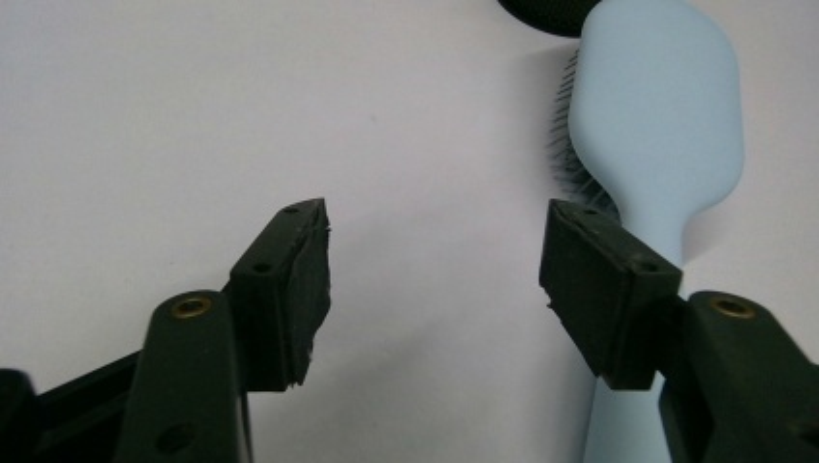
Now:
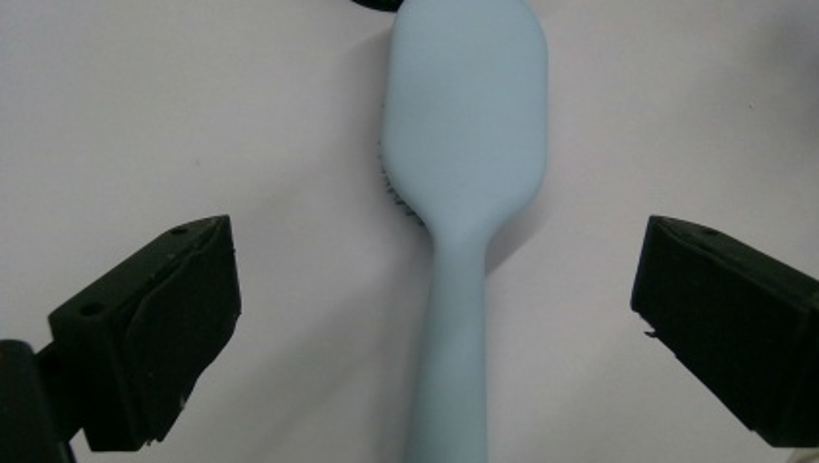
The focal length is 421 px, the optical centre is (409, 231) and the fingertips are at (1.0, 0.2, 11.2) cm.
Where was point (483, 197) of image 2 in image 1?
[684, 179]
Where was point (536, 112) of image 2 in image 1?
[730, 113]
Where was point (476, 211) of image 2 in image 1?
[675, 191]
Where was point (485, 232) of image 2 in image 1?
[685, 214]
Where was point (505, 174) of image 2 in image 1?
[704, 162]
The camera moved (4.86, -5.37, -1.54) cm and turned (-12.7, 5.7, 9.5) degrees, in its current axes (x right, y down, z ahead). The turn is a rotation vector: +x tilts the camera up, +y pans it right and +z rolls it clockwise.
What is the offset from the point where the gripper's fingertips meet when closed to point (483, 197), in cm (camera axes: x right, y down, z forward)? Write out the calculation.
In image 1: (684, 179)
Lens distortion: small
Corrected for the turn = (684, 179) rotated by (12.7, -5.7, -9.5) degrees = (623, 44)
Shift in y = 44 − 197 = -153 px
Pixels from centre = 44 − 231 = -187 px
Depth = (focal length × move down − pixels from centre × move ahead) ÷ shift = (421 × (-5.37) − (-187) × (-1.54)) ÷ (-153) = (-2260.77 − 287.98) ÷ (-153) = -2548.75 ÷ (-153) = 16.7 cm
Right of the camera = (x − centre x) × depth ÷ focal length = (483 − 409) × 16.7 ÷ 421 = 2.9 cm
Down from the camera = (y − centre y) × depth ÷ focal length = (197 − 231) × 16.7 ÷ 421 = -1.3 cm
Offset = (right, down, depth) − fingertips = (2.9, -1.3, 16.7) − (1.0, 0.2, 11.2) = (1.9, -1.5, 5.5) cm
Between the fingers? no
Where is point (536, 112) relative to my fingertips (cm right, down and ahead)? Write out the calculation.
In image 1: (730, 113)
Lens distortion: small
Corrected for the turn = (730, 113) rotated by (12.7, -5.7, -9.5) degrees = (665, -36)
Shift in y = -36 − 112 = -148 px
Pixels from centre = -36 − 231 = -267 px
Depth = (focal length × move down − pixels from centre × move ahead) ÷ shift = (421 × (-5.37) − (-267) × (-1.54)) ÷ (-148) = (-2260.77 − 411.18) ÷ (-148) = -2671.95 ÷ (-148) = 18.1 cm
Right of the camera = (x − centre x) × depth ÷ focal length = (536 − 409) × 18.1 ÷ 421 = 5.5 cm
Down from the camera = (y − centre y) × depth ÷ focal length = (112 − 231) × 18.1 ÷ 421 = -5.1 cm
Offset = (right, down, depth) − fingertips = (5.5, -5.1, 18.1) − (1.0, 0.2, 11.2) = (4.5, -5.3, 6.9) cm
Between the fingers? no
